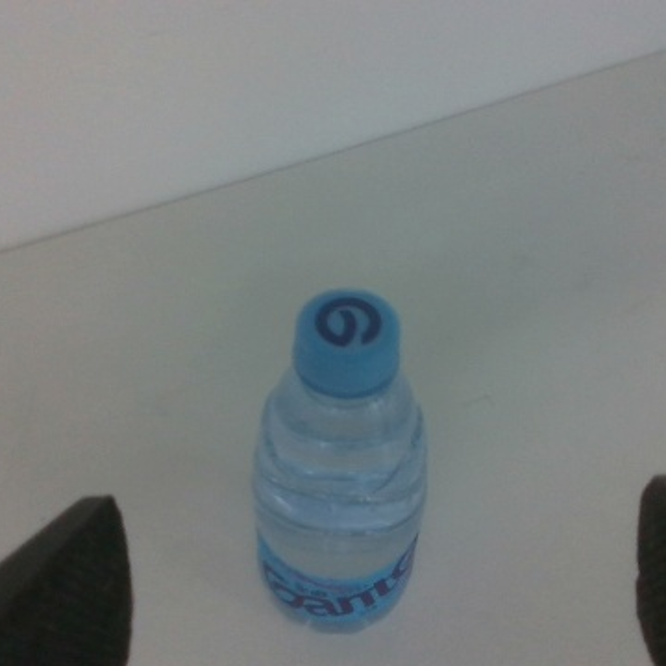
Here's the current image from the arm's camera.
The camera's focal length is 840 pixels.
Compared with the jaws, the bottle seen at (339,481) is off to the left.
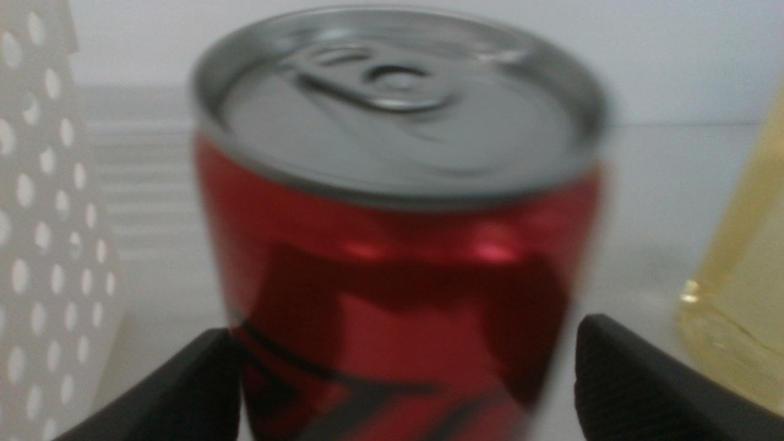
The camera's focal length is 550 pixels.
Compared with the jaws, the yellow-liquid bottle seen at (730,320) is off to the right.
